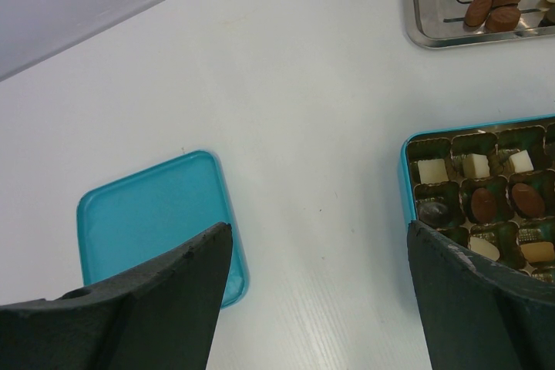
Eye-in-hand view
How much approach distance remains between the fingertips and the teal lid in mm?
Answer: 152
How far is the teal lid laterally from where the fingertips are in mm?
Answer: 204 left
